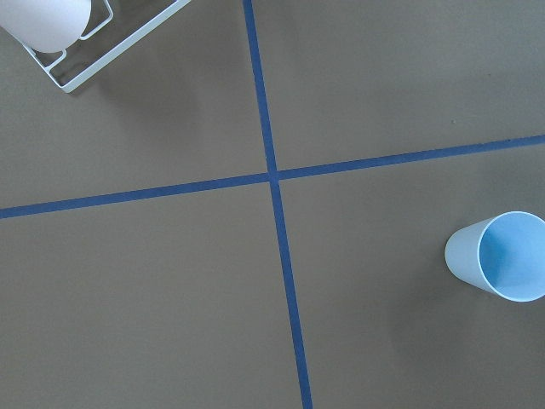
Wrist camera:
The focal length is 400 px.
measured depth of the point at (254, 130): 16.8 in.
distance from camera to the point at (417, 216): 16.8 in.
d(the point at (318, 57), the point at (446, 204)): 8.4 in.
the point at (272, 389) depth from viewpoint: 15.8 in.
the point at (509, 176) distance from the point at (469, 98): 3.8 in.
depth to the point at (469, 98): 17.3 in.
